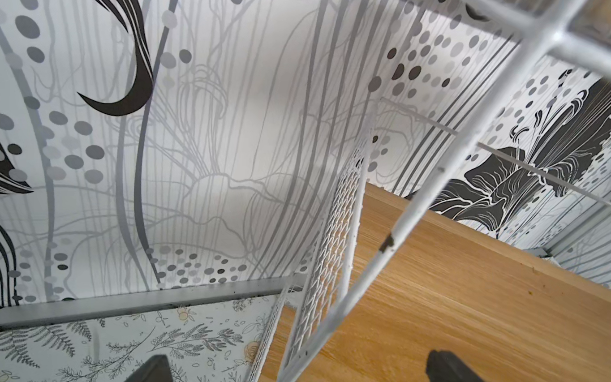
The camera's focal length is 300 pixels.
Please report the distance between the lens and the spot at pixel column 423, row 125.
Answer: Maybe 38.7 centimetres.
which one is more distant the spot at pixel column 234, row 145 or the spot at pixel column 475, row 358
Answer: The spot at pixel column 234, row 145 is the more distant one.
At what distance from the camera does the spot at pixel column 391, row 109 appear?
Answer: It's 35.2 centimetres away.
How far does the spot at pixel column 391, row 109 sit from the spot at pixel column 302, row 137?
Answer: I get 10.9 centimetres.
